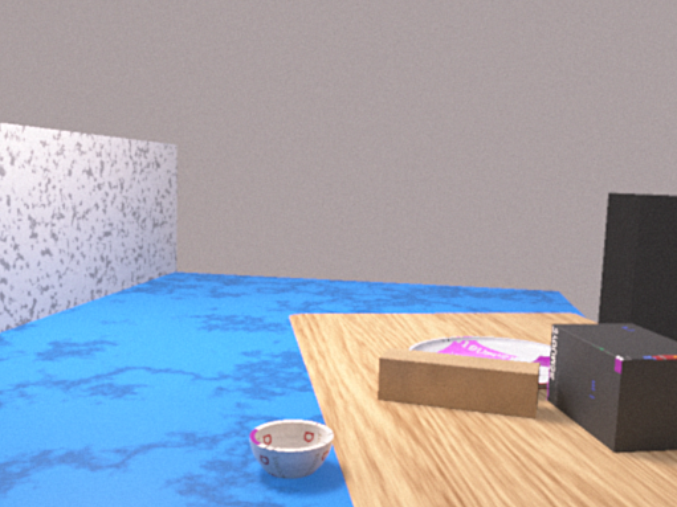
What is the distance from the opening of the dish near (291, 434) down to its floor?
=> 0.019 m
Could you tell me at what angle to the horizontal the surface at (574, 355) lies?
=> 90 degrees
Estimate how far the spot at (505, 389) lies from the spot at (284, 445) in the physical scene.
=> 0.189 m
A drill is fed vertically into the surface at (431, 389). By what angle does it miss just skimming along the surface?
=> 0 degrees
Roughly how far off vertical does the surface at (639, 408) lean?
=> 0 degrees
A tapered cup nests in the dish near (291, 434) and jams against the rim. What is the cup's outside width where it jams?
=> 0.046 m
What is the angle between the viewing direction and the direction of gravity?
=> 83 degrees
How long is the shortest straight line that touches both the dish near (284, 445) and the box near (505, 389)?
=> 0.122 m
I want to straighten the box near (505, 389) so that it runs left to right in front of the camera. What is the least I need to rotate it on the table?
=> 19 degrees
